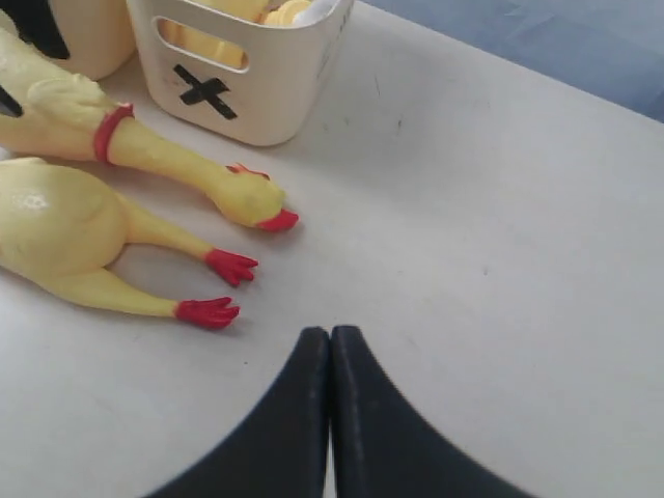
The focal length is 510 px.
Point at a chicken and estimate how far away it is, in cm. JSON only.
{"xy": [65, 223], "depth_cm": 34.5}
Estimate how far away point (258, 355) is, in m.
0.39
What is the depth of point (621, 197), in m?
0.55
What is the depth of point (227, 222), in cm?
44.7
